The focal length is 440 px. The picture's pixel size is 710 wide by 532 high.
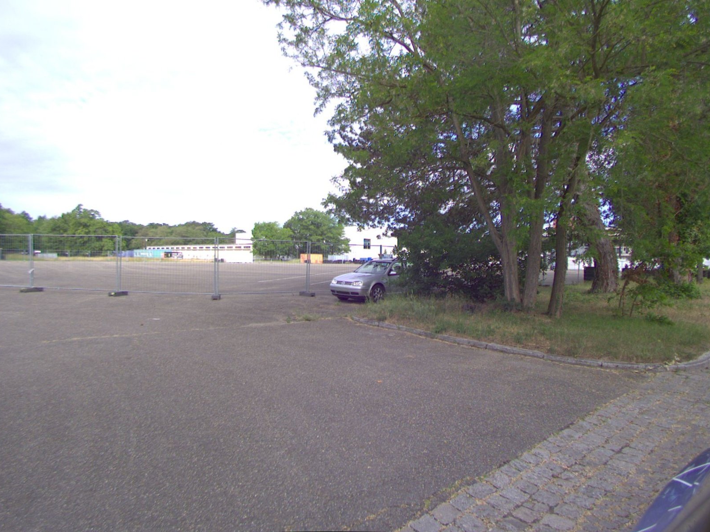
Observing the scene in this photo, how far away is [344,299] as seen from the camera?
15.3 metres

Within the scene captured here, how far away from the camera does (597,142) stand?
7.74 m

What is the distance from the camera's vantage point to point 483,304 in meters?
11.0

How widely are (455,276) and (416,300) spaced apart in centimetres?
141

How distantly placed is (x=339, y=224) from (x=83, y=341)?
6591 millimetres

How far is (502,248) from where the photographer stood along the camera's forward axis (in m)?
10.7

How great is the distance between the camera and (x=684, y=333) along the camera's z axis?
860 centimetres

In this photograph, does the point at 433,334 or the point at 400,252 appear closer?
the point at 433,334

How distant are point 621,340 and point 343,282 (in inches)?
326

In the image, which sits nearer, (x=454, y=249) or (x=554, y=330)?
(x=554, y=330)

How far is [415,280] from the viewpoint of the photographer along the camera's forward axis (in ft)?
41.6

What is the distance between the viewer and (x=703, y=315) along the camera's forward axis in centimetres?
1183

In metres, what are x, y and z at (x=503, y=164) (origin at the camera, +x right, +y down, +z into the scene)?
(3.53, -2.34, 10.66)

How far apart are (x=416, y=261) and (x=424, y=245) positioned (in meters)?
1.17

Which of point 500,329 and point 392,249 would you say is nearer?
point 500,329

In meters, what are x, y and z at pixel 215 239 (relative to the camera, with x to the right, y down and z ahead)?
(-4.61, -0.86, 14.35)

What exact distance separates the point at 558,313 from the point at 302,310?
245 inches

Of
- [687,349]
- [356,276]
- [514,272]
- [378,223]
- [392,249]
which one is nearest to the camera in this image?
[687,349]

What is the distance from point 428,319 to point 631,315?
5267 millimetres

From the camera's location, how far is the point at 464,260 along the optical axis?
443 inches

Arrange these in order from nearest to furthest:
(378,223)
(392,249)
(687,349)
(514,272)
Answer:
(687,349)
(514,272)
(392,249)
(378,223)

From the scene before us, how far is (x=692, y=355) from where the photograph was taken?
7.50 meters

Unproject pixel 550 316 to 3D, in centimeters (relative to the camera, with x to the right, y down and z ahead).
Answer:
(447, 111, 1036)
